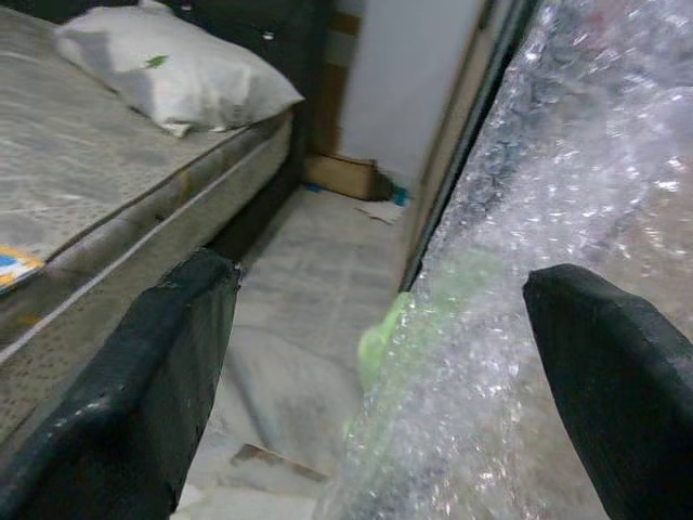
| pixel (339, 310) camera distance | 1202 millimeters. |
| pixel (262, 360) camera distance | 1010 millimeters. |
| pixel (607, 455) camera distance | 73 millimeters. |
